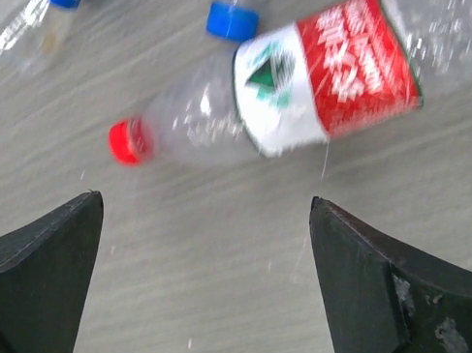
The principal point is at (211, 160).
### Tell me where the bottle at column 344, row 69 is, measured from the fingertips: x, y, z in cm, camera axes x right, y up, z backward.
(6.4, 5.9, -4.4)

